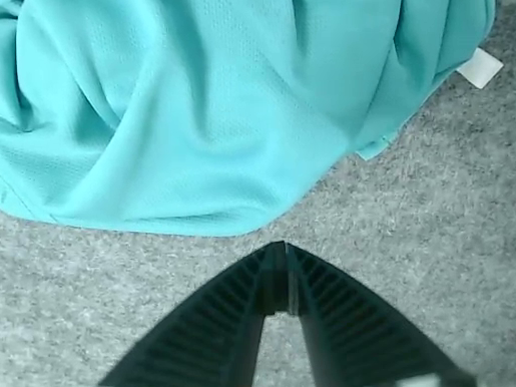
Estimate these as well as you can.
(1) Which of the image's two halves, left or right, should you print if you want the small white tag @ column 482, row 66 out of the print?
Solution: Left
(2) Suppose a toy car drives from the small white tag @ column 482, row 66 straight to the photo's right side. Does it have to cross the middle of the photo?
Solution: No
